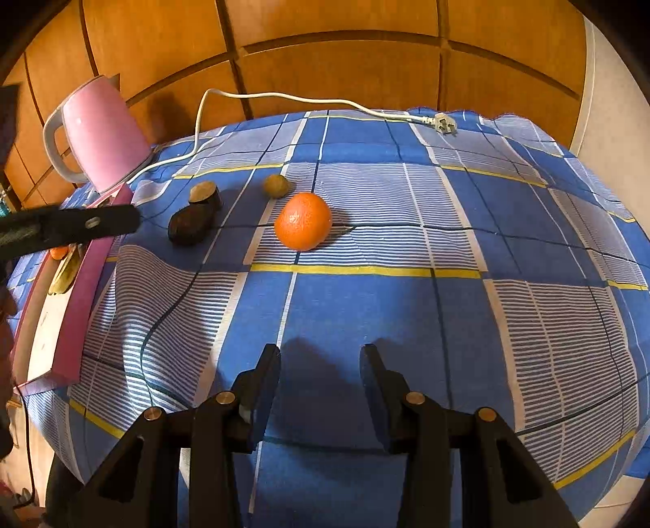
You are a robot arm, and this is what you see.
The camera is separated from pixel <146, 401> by 10.3 centimeters.
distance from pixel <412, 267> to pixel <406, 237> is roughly 2.9 centimeters
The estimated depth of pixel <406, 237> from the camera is 17.6 centimeters.
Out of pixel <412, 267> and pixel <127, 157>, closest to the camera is pixel <412, 267>.
